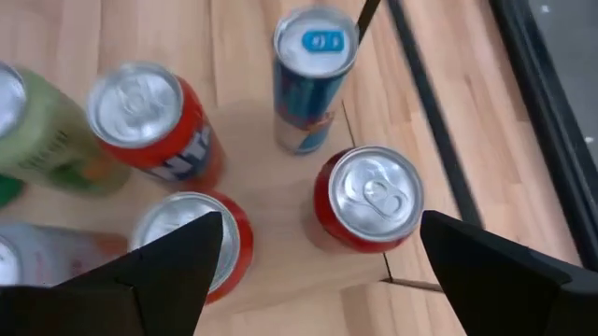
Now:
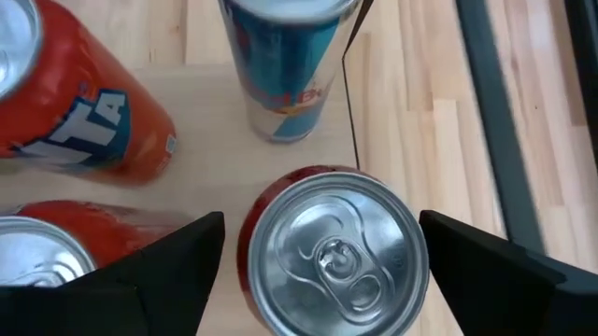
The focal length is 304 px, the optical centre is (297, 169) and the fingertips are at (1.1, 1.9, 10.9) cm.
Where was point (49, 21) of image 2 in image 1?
[182, 86]
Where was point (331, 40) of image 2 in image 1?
[340, 84]
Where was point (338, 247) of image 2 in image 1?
[374, 185]
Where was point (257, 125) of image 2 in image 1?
[285, 142]
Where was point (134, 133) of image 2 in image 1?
[211, 151]
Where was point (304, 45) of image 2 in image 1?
[325, 88]
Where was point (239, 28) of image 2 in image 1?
[285, 80]
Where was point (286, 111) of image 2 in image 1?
[309, 128]
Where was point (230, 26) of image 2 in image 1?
[278, 79]
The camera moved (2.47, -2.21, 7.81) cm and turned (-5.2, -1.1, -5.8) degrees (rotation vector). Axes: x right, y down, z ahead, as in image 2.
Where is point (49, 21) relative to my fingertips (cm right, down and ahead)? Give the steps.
Same point in image 1: (182, 86)
Lens distortion: small
Corrected for the turn = (182, 86) rotated by (5.2, 1.1, 5.8) degrees = (196, 45)
Shift in x = 196 - 49 = 147 px
Pixels from centre = 196 - 297 = -101 px
Depth = (focal length * move right - pixels from centre * move ahead) / shift = (304 * 2.47 - (-101) * 7.81) / 147 = (750.88 - (-788.81)) / 147 = 1539.69 / 147 = 10.5 cm
Right of the camera: about -8.7 cm
Down from the camera: about -5.2 cm
Offset = (right, down, depth) - fingertips = (-8.7, -5.2, 10.5) - (1.1, 1.9, 10.9) = (-9.8, -7.1, -0.4) cm
Between the fingers? no
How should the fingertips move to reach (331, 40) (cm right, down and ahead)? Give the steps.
Same point in image 1: (340, 84)
Lens distortion: small
Corrected for the turn = (340, 84) rotated by (5.2, 1.1, 5.8) degrees = (357, 58)
Shift in x = 357 - 331 = 26 px
Pixels from centre = 357 - 297 = 60 px
Depth = (focal length * move right - pixels from centre * move ahead) / shift = (304 * 2.47 - 60 * 7.81) / 26 = (750.88 - 468.6) / 26 = 282.28 / 26 = 10.9 cm
Right of the camera = (x - centre x) * depth / focal length = (331 - 297) * 10.9 / 304 = 1.2 cm
Down from the camera = (y - centre y) * depth / focal length = (40 - 169) * 10.9 / 304 = -4.6 cm
Offset = (right, down, depth) - fingertips = (1.2, -4.6, 10.9) - (1.1, 1.9, 10.9) = (0.1, -6.5, 0.0) cm
Between the fingers? no
